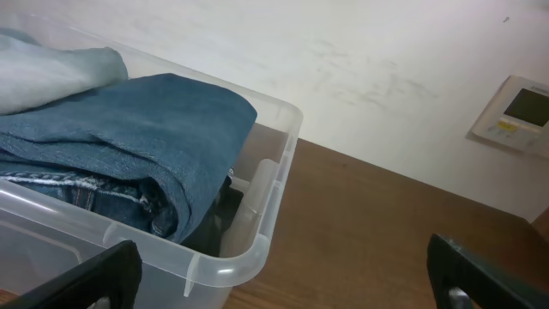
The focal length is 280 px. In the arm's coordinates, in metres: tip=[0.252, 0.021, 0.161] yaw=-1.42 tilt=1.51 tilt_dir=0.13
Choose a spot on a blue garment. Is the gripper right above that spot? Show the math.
Blue garment: pixel (159, 127)
Going straight down, the gripper lands: below the picture
Gap right in the picture ≈ -0.083 m
Gap up in the picture ≈ 0.138 m
Picture right, in the arm's axes = (cos(yaw), sin(yaw)) = (cos(-1.42), sin(-1.42)) = (0.150, -0.989)
Picture up, in the arm's axes = (-sin(yaw), cos(yaw)) = (0.989, 0.150)
Move = gap right × picture right + gap up × picture up = -0.083 × (0.150, -0.989) + 0.138 × (0.989, 0.150) = (0.124, 0.103) m
New position = tip + move = (0.252, 0.021) + (0.124, 0.103) = (0.376, 0.124) m
Length of the move = √(0.124² + 0.103²) = 0.161 m
Lined up (within 0.02 m)? 0.161 ≥ 0.02, so no
